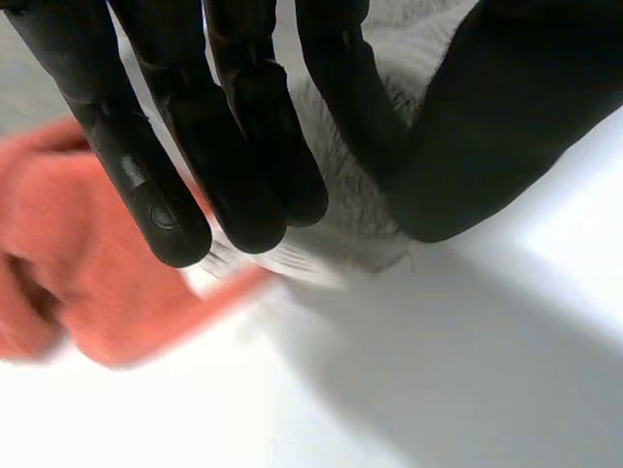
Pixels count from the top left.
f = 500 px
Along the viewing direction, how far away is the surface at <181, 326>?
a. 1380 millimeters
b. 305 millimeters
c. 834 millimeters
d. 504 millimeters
b
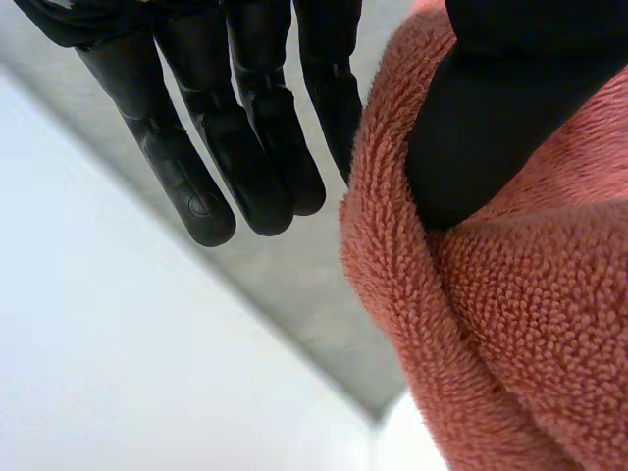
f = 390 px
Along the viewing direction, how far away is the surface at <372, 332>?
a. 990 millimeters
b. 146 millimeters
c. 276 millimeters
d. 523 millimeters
d
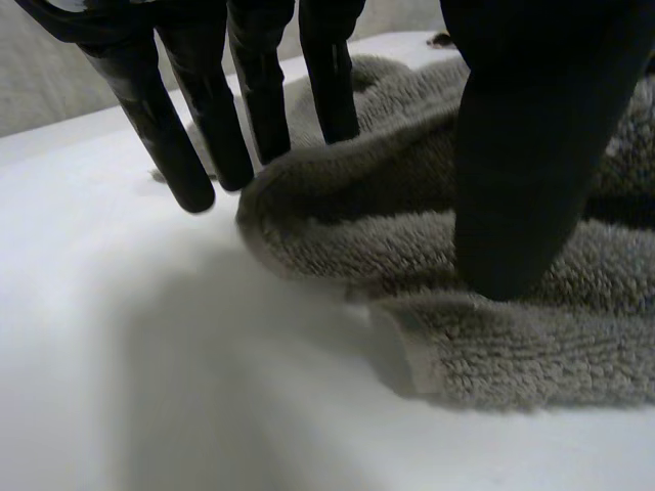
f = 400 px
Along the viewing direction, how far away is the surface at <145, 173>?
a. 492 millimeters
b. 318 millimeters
b
